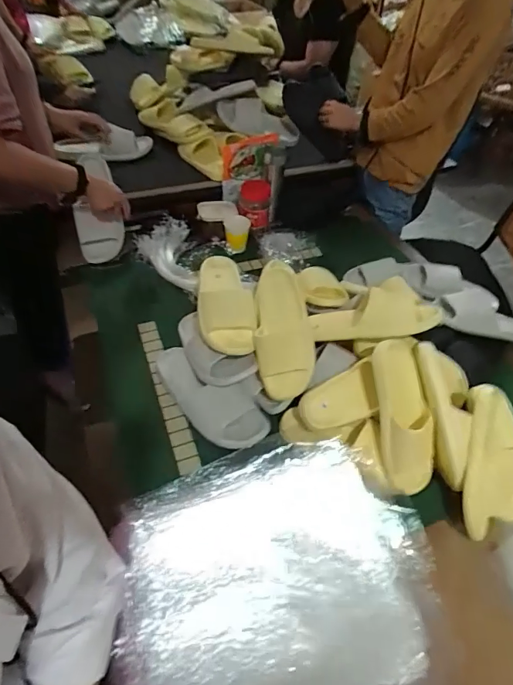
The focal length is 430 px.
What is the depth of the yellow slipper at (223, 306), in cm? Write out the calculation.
Edge pixels: (227, 256), (227, 355)
True size across the view: about 19.6 cm
Apparent size = 355 - 256 = 99 px
Distance from the camera = focal length * true size / apparent size = 430 * 19.6 / 99 = 85.1 cm
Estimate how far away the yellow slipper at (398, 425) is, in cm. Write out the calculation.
Edge pixels: (396, 339), (412, 495)
True size across the view: about 27.4 cm
Apparent size = sqrt((412 - 396)^2 + (495 - 339)^2) = 157 px
Distance from the camera = focal length * true size / apparent size = 430 * 27.4 / 157 = 75.0 cm
